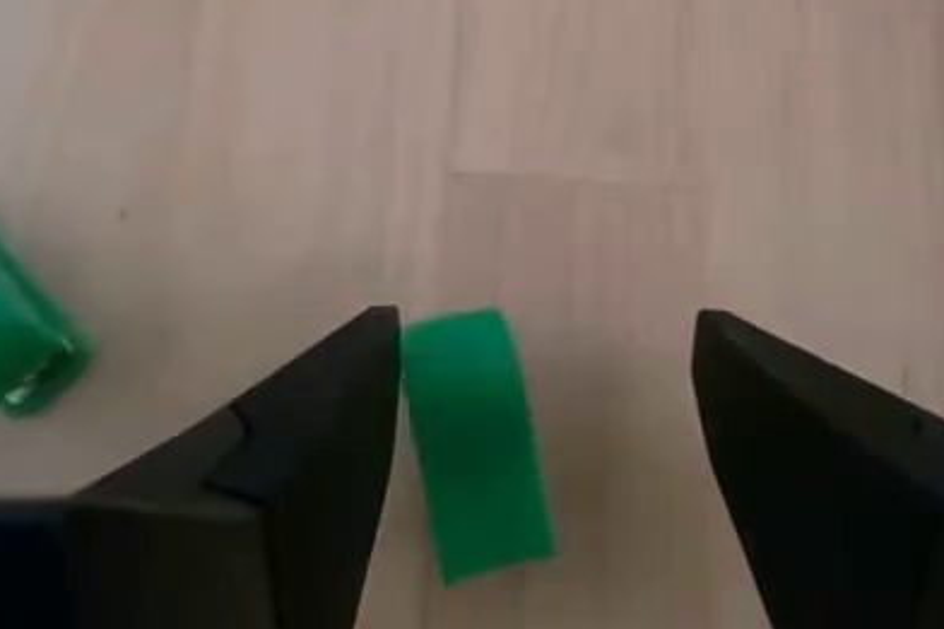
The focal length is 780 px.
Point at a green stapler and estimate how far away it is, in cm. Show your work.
Pixel: (475, 444)
Endpoints: (450, 314), (499, 567)
Apparent size = √((499 - 450)² + (567 - 314)²) = 258 px
True size ≈ 3.7 cm
Distance = focal length · true size / apparent size = 780 · 3.7 / 258 = 11.2 cm
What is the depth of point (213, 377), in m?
0.126
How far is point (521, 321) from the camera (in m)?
0.132
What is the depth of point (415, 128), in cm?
13.8
